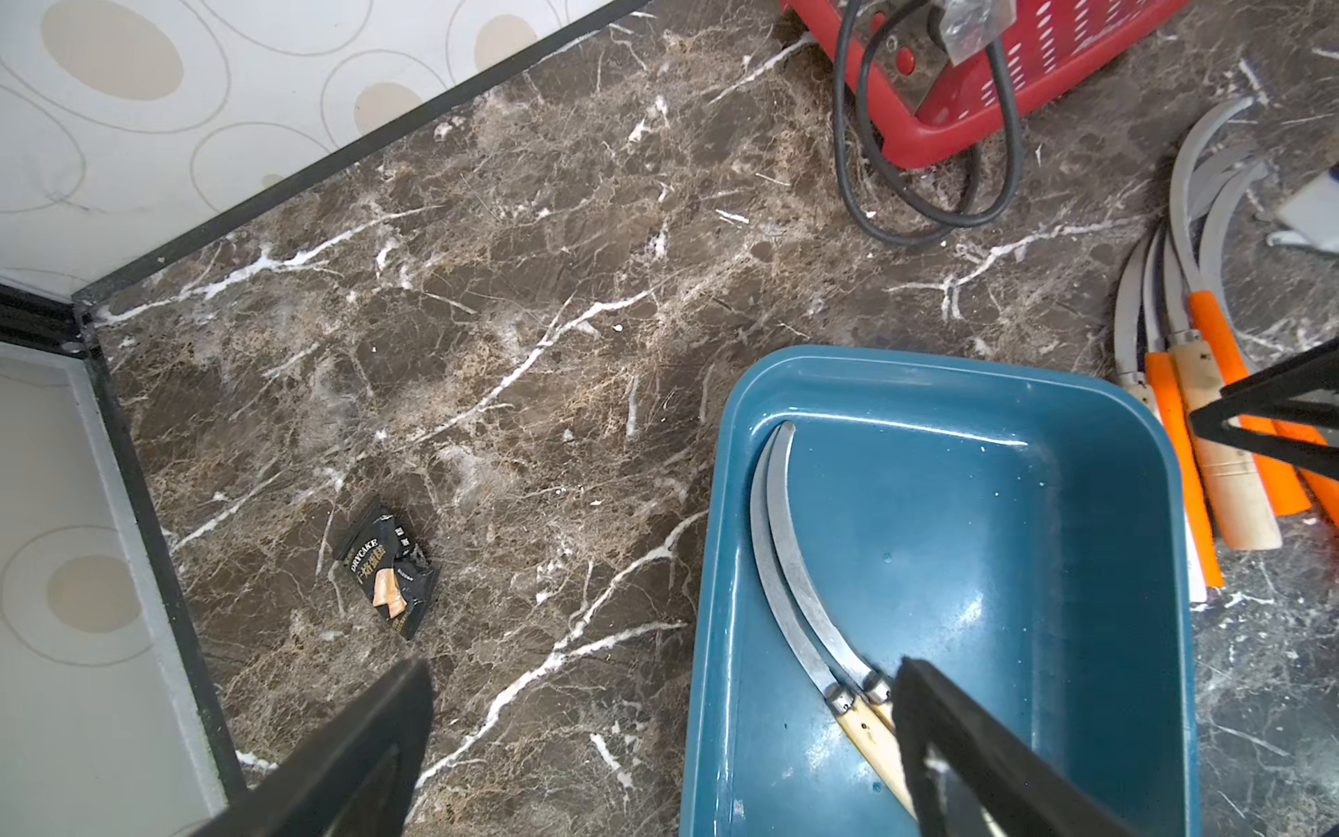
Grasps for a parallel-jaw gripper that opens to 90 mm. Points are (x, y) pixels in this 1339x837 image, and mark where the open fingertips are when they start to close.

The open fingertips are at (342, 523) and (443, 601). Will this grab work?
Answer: Yes

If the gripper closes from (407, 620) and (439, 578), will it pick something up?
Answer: No

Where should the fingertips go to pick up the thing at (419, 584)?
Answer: [[363, 603], [428, 523]]

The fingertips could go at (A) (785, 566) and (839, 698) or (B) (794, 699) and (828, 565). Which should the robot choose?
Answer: B

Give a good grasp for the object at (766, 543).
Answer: [[757, 623], [835, 594]]

